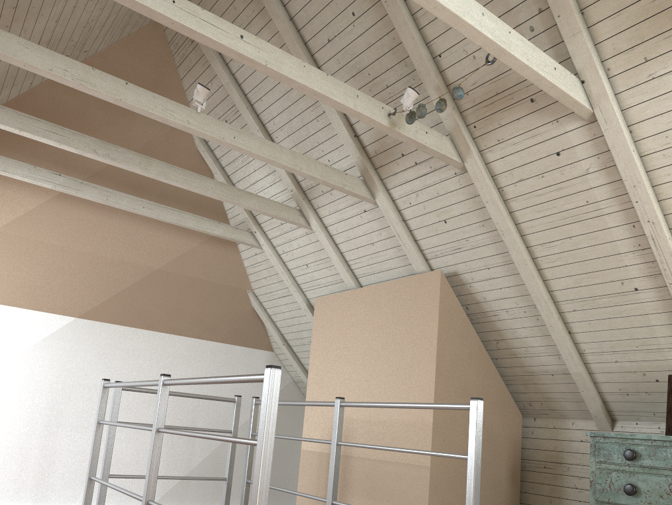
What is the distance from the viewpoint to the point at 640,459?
7.19 ft

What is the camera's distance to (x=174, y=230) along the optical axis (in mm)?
4055

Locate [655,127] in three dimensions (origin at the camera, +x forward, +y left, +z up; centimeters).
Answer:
(210, -111, 43)

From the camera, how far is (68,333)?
394 centimetres

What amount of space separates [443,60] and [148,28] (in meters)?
1.88

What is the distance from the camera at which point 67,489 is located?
3719 mm

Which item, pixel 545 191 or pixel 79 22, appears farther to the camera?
pixel 79 22

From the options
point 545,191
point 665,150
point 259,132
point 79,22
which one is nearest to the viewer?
point 665,150

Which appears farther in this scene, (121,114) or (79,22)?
(121,114)

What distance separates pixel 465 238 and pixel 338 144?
2.70ft

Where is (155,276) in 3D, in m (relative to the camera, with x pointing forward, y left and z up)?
(4.13, 1.28, -0.17)

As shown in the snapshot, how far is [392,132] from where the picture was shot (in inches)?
95.6

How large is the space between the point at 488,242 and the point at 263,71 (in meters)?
1.34

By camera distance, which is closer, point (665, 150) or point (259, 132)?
point (665, 150)

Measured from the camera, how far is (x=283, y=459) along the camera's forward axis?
15.5 ft

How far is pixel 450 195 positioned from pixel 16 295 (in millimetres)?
2827

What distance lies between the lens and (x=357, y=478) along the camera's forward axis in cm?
312

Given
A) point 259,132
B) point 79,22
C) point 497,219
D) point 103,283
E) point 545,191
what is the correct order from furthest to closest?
point 103,283
point 259,132
point 79,22
point 497,219
point 545,191

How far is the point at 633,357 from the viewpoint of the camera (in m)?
2.62

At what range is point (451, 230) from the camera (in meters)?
2.93

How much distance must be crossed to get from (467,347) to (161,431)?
5.53 feet

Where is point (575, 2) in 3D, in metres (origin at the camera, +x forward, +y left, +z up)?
(2.06, -0.80, 0.82)

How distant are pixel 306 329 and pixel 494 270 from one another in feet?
5.97
